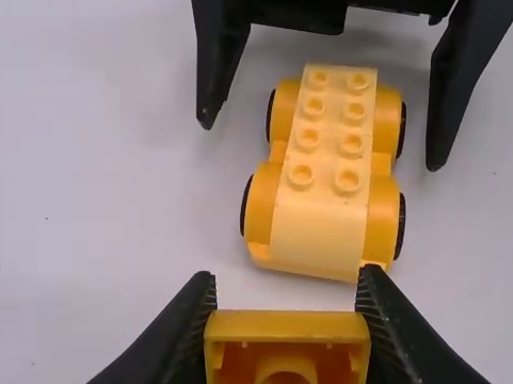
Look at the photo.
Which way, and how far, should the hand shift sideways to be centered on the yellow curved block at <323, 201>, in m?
right: 0.013 metres
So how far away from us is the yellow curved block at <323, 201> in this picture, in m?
approx. 0.143 metres
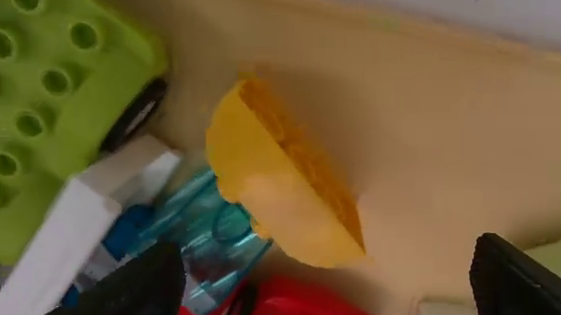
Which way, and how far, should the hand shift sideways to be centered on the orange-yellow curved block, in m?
left: 0.019 metres
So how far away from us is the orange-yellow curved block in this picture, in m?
approx. 0.112 metres
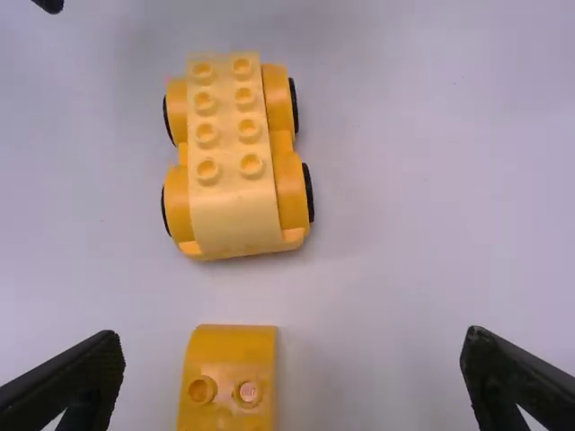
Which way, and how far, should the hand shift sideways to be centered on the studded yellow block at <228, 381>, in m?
left: 0.021 metres
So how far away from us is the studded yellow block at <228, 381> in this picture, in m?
approx. 0.119 metres
